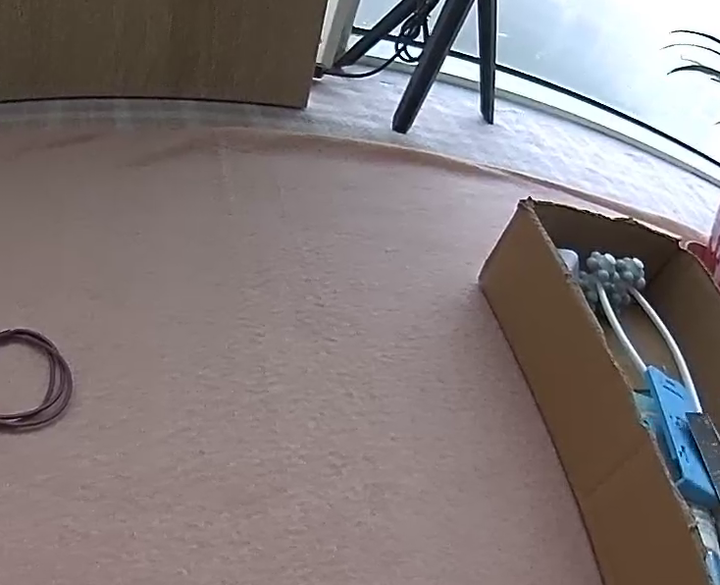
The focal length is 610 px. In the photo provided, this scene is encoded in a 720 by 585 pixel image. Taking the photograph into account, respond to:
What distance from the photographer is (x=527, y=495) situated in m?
0.271

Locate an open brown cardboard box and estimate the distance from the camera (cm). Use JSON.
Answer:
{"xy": [580, 389], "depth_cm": 28.3}

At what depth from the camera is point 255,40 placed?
1.406 ft

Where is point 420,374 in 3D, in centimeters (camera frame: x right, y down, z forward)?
(3.0, 4.0, 30.0)

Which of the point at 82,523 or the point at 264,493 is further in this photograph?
the point at 264,493

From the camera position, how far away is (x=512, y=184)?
1.634 feet

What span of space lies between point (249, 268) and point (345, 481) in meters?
0.127

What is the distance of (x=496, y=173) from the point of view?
497mm

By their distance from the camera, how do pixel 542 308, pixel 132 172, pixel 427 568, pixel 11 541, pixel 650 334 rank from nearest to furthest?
pixel 11 541 < pixel 427 568 < pixel 542 308 < pixel 132 172 < pixel 650 334

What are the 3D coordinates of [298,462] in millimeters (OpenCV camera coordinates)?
(-25, 69, 239)

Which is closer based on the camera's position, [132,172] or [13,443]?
[13,443]

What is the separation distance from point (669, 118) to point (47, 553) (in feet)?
3.088

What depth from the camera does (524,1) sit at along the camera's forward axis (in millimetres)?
633

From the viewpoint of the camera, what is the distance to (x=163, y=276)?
28.9 cm

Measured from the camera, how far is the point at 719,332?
0.374 metres

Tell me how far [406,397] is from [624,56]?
67.0 cm

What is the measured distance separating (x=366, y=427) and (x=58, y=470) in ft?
0.438

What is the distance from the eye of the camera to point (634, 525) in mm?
239
